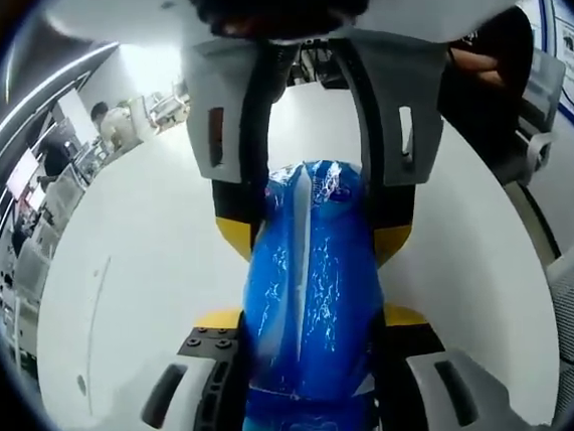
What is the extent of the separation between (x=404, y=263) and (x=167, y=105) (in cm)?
412.8

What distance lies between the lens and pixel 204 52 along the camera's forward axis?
5.3cm

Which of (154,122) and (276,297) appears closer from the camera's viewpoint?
(276,297)

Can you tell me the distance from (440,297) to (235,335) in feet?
0.460

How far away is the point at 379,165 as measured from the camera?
0.077m

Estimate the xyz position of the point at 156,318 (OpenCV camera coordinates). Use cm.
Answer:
(-13.8, 10.5, 17.1)

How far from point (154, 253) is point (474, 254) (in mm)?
342

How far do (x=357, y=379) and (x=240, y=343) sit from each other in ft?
0.171

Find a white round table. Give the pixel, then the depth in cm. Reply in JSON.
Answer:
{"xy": [136, 275], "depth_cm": 21.6}

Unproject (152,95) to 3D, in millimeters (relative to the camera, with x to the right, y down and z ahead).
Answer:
(-2757, -2369, 3125)

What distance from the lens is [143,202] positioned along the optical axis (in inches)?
12.46

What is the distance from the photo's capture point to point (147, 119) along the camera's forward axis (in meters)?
2.967

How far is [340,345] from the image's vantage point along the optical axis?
72 millimetres

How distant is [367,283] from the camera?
0.089 m

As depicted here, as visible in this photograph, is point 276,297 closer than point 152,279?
Yes

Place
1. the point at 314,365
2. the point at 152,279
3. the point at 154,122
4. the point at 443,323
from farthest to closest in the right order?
1. the point at 154,122
2. the point at 152,279
3. the point at 443,323
4. the point at 314,365

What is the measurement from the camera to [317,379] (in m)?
0.067

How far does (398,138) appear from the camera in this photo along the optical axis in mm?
67
